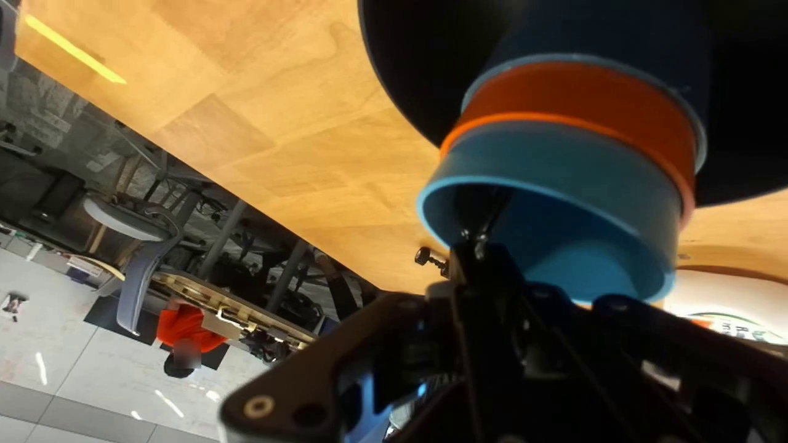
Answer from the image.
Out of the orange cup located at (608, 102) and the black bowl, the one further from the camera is the black bowl.
